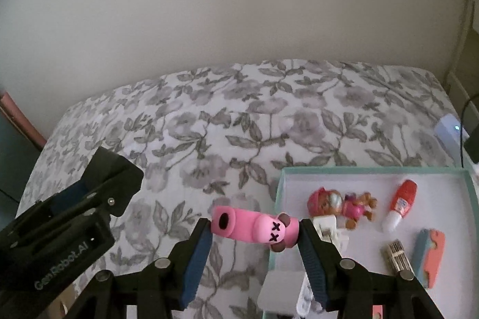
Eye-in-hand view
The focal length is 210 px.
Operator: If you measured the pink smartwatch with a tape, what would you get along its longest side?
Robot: 0.046 meters
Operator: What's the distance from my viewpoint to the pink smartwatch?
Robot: 0.097 meters
